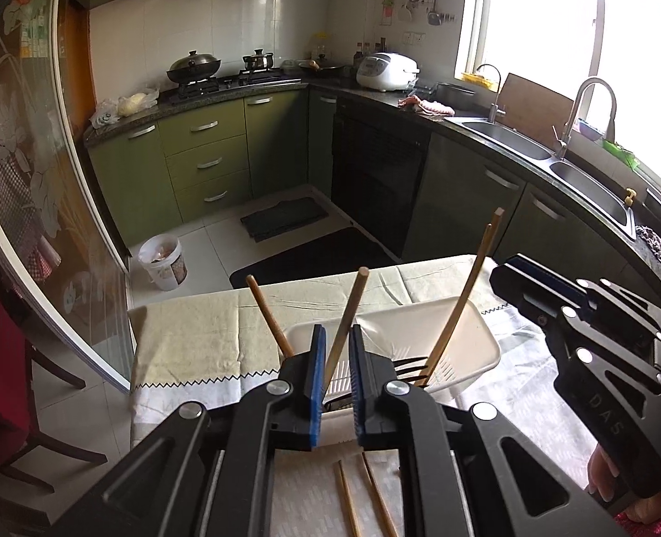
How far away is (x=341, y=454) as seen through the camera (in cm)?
24.5

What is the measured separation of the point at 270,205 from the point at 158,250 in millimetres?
797

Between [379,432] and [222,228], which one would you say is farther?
[222,228]

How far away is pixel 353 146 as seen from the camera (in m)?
1.287

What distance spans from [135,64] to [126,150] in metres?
0.705

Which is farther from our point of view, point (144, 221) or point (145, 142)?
point (144, 221)

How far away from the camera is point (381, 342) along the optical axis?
0.184 metres

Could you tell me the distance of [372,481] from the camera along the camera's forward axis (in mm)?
222

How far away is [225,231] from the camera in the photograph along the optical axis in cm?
160.6

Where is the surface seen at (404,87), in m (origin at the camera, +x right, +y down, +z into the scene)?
(0.380, -0.938, 1.199)

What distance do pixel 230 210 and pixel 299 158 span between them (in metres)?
0.547

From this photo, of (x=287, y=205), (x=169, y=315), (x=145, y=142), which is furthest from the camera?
(x=287, y=205)

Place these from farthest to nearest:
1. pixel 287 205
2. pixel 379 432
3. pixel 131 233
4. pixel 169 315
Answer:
pixel 287 205 > pixel 131 233 > pixel 169 315 > pixel 379 432

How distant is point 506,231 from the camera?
2.601 feet

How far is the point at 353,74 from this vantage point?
1.417 metres

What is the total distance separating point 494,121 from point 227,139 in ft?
4.464

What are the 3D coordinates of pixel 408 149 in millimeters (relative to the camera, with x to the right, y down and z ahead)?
(307, -471, 1015)

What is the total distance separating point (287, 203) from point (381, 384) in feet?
5.901

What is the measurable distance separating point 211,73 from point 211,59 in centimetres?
9.2

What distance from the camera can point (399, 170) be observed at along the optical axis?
3.645 feet

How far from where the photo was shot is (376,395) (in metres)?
0.079

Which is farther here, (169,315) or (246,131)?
(246,131)

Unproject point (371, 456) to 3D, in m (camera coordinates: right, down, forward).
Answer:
(0.042, 0.196, 0.242)
